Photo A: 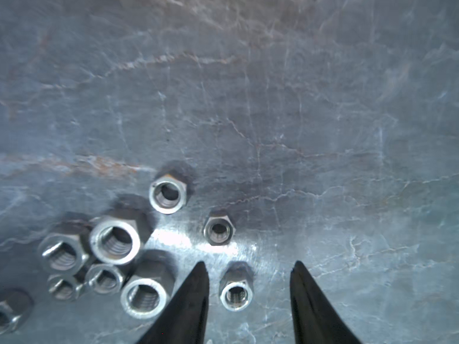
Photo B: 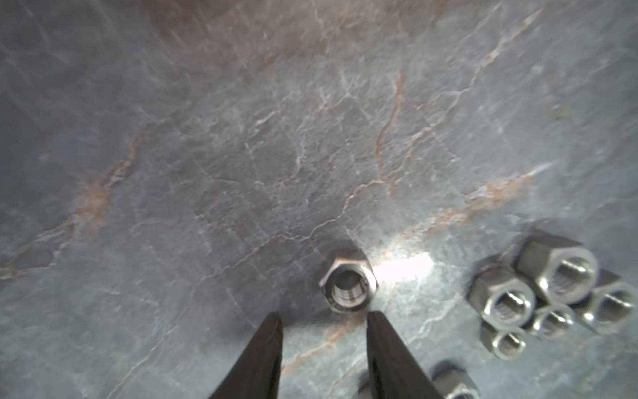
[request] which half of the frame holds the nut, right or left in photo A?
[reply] left
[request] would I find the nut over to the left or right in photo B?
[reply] right
